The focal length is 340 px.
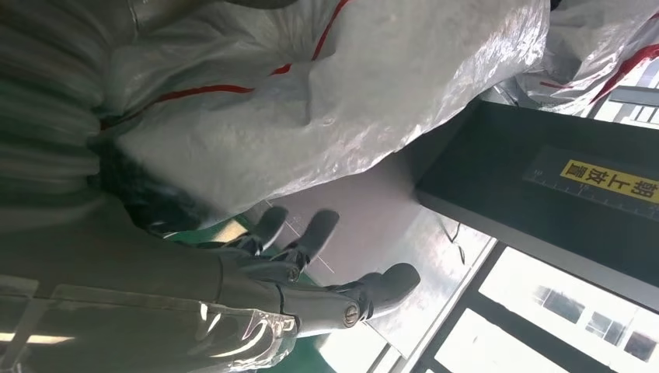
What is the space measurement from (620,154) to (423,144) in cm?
16.8

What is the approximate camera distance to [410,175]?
1.166 feet

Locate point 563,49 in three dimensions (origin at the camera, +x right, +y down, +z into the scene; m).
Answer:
(0.234, -0.141, 0.330)

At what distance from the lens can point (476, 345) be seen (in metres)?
2.560

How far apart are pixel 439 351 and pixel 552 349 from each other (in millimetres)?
777

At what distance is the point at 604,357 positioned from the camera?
7.395 feet

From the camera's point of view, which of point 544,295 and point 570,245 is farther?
point 544,295

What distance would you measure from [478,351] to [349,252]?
2.727 metres

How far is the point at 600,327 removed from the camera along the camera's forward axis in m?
2.360

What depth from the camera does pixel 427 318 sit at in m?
0.617

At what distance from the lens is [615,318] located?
2.358 m

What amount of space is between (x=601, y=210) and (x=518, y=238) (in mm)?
65

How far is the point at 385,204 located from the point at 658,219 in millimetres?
212

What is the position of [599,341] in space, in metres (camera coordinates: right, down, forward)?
(1.896, 1.054, 2.317)

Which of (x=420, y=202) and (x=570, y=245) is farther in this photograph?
(x=420, y=202)

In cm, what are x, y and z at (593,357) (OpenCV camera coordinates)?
(180.2, 113.6, 225.4)

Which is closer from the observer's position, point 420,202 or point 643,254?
point 643,254

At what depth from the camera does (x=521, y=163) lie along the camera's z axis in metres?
0.329

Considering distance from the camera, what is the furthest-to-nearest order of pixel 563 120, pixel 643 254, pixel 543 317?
pixel 543 317 > pixel 563 120 > pixel 643 254

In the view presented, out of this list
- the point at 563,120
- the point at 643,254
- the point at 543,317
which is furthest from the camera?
the point at 543,317

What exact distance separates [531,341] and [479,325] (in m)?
0.357

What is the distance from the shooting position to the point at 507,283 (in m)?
2.756

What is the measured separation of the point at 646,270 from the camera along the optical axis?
235 millimetres
